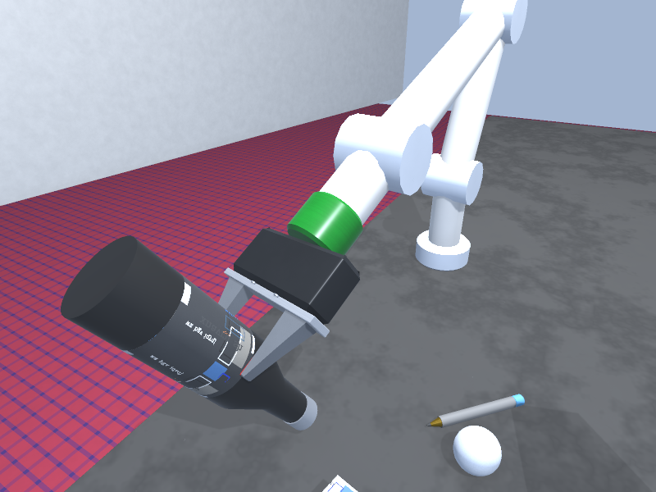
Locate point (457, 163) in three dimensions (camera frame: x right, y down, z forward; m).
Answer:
(0.180, -0.114, 0.599)

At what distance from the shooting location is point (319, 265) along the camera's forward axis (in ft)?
1.052

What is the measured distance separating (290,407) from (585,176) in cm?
94.6

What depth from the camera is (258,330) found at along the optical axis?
21.49 inches

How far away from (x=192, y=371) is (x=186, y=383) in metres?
0.016

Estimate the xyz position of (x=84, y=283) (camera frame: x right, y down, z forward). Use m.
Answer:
(-0.148, 0.023, 0.264)

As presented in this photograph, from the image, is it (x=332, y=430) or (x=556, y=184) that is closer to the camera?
(x=332, y=430)

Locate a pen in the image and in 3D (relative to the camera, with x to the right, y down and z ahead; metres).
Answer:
(477, 411), at (0.146, 0.162, 0.423)

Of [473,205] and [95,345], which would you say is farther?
[95,345]

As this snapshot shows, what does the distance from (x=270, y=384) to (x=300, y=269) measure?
0.305 feet

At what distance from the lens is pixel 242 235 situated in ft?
7.038

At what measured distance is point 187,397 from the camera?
1.492ft

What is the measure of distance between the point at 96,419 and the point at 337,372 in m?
1.031

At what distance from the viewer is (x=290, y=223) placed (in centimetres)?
35.3

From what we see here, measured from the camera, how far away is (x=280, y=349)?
1.004 feet

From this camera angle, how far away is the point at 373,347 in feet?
1.698

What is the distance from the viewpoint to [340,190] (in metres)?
0.355

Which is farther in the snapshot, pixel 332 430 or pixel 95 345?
pixel 95 345

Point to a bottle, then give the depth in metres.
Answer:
[178,331], 0.270 metres

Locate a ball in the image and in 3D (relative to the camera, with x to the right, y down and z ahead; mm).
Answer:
(477, 450), at (124, 169, 358)
